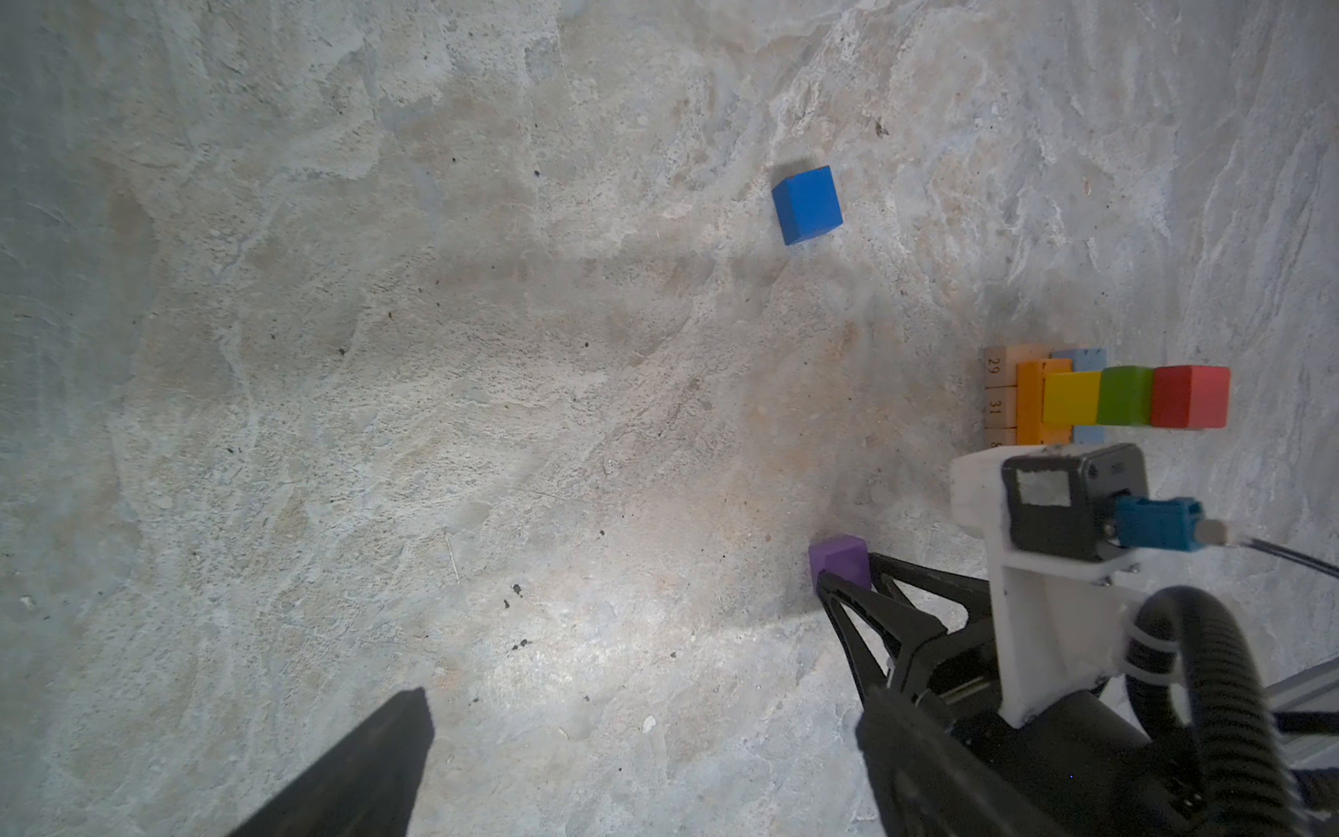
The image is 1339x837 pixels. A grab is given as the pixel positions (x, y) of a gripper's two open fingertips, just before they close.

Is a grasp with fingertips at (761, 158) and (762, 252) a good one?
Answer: No

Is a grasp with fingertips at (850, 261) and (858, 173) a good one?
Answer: No

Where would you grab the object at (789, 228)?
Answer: [[736, 211], [863, 211]]

